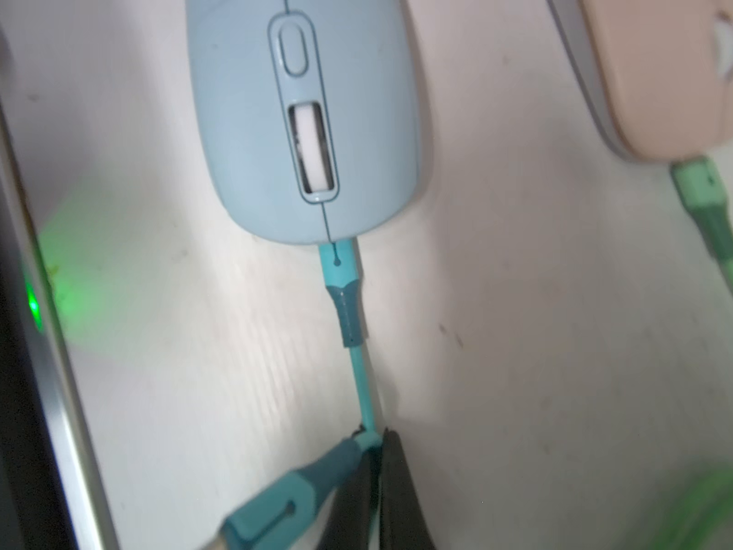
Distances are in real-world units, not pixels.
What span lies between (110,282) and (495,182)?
0.121m

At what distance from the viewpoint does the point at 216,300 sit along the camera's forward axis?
9.5 centimetres

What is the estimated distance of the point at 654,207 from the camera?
0.095m

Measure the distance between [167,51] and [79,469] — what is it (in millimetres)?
121

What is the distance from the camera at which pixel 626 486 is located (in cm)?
9.3

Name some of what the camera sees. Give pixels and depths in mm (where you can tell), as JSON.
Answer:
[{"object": "teal plug", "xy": [342, 271], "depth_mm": 90}, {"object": "light blue wireless mouse", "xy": [303, 119], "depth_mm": 81}, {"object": "teal cable", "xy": [362, 381]}, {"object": "green cable", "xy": [717, 248]}]

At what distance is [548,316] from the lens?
0.095 meters

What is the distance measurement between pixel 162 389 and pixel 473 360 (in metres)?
0.094

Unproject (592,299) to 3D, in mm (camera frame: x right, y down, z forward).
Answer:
(71, 7, 94)

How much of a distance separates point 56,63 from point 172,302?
0.256ft

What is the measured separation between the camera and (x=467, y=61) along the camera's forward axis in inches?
3.80

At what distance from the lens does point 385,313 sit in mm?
95

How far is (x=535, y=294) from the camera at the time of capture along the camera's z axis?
0.095 m

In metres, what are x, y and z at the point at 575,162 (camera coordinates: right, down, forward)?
(0.066, -0.033, 0.096)

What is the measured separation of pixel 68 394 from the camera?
0.095 meters
